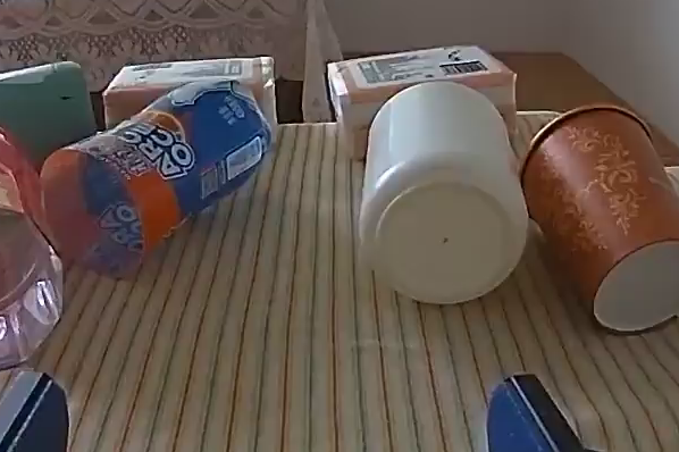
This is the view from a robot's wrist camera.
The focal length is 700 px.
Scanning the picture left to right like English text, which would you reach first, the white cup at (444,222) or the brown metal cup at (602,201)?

the white cup

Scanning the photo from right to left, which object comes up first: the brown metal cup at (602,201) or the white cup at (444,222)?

the brown metal cup

